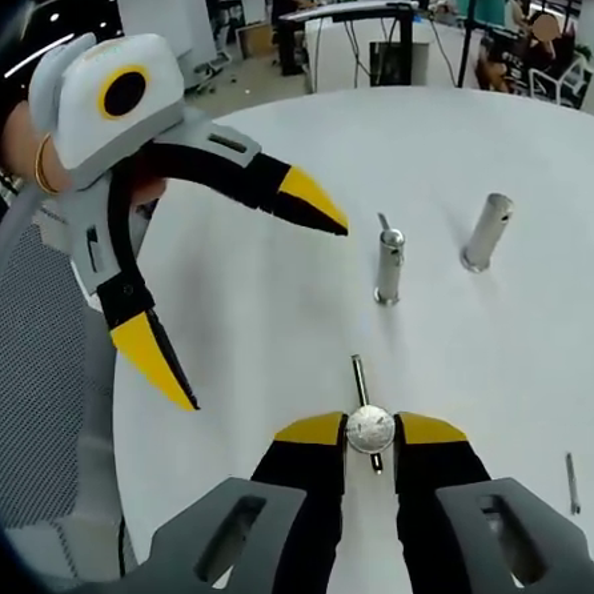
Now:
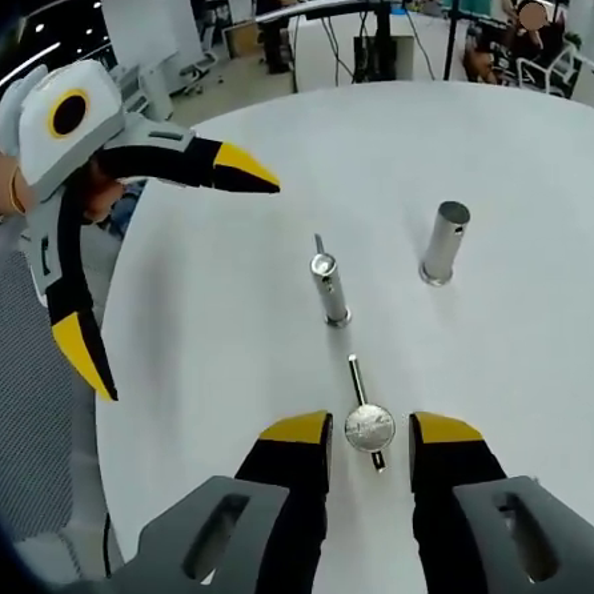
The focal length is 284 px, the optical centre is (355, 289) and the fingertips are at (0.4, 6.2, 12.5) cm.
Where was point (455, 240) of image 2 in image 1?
[500, 228]
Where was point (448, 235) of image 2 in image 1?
[494, 222]
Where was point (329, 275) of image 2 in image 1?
[398, 248]
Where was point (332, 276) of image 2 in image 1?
[400, 250]
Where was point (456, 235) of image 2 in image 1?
[501, 223]
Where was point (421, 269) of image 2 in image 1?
[462, 256]
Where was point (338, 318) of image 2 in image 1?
[389, 297]
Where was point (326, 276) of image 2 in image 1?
[396, 249]
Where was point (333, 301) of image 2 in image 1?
[392, 277]
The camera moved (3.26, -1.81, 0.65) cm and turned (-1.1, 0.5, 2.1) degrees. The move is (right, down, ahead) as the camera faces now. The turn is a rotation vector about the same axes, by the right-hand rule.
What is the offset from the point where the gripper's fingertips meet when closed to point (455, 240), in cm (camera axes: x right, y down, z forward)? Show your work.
Match in image 1: (500, 228)
Lens distortion: too large to triangulate
Depth ≈ 16.2 cm
Right of the camera ≈ 6.1 cm
Down from the camera ≈ -3.0 cm
From the fingertips = (right, down, depth) - fingertips = (6.1, -3.0, 16.2) - (0.4, 6.2, 12.5) = (5.7, -9.2, 3.7) cm
Between the fingers? no
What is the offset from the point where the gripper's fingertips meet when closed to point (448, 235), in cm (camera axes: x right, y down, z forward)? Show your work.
Match in image 1: (494, 222)
Lens distortion: too large to triangulate
Depth ≈ 16.1 cm
Right of the camera ≈ 5.5 cm
Down from the camera ≈ -3.3 cm
From the fingertips = (right, down, depth) - fingertips = (5.5, -3.3, 16.1) - (0.4, 6.2, 12.5) = (5.1, -9.5, 3.6) cm
Between the fingers? no
